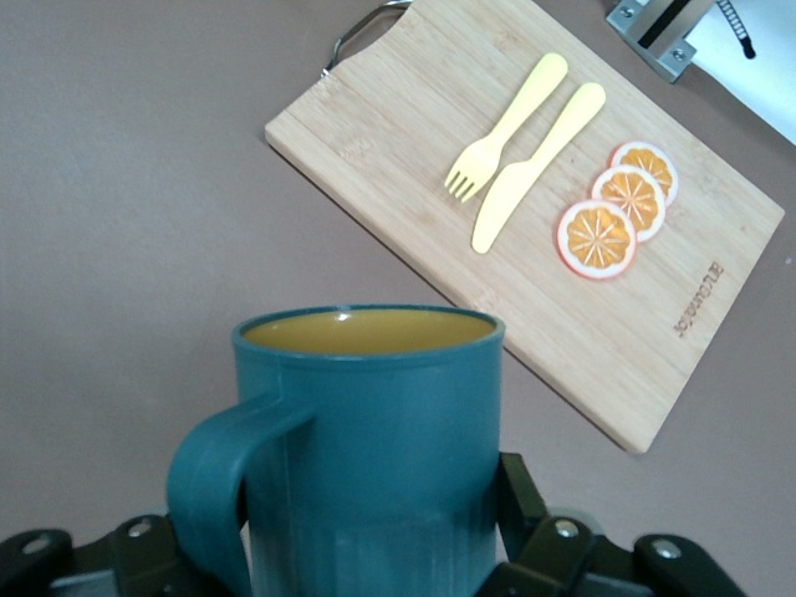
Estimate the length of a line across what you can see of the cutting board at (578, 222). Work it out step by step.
Real size ≈ 32.1 cm
Edges: (370, 45), (712, 337)
Size in pixels = √((712 − 370)² + (337 − 45)²) = 450 px
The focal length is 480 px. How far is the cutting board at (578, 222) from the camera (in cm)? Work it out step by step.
Distance from the camera = focal length × real size / size in pixels = 480 × 32.1 / 450 = 34.2 cm
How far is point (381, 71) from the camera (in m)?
0.342
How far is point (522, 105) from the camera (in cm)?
34.8
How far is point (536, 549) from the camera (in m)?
0.101
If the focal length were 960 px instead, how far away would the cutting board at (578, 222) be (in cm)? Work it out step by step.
Distance from the camera = focal length × real size / size in pixels = 960 × 32.1 / 450 = 68.5 cm
